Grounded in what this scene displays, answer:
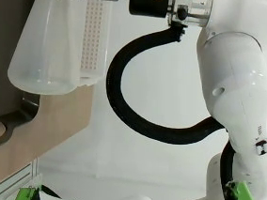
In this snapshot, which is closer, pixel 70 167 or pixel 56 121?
pixel 56 121

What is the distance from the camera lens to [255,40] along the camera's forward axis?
44.1 centimetres

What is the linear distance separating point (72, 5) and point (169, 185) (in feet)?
4.61

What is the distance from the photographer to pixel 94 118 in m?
1.69

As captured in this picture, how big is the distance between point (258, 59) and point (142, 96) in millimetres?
1198

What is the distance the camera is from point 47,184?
1749 mm

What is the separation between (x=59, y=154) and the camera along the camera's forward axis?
172.6 cm

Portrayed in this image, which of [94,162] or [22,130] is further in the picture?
[94,162]

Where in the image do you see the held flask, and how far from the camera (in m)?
(51, 42), 0.424 m

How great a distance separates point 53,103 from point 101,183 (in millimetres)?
1076

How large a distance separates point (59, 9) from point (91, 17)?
0.43m

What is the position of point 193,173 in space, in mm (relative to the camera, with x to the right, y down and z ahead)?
(305, 374, 1692)

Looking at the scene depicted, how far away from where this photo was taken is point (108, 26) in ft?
2.81

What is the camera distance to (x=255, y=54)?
1.409 feet

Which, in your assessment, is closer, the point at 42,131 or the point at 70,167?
the point at 42,131

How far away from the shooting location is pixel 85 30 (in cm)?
83.7

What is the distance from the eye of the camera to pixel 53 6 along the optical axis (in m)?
0.41

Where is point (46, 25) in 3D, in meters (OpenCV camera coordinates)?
(-0.110, -0.094, 0.414)
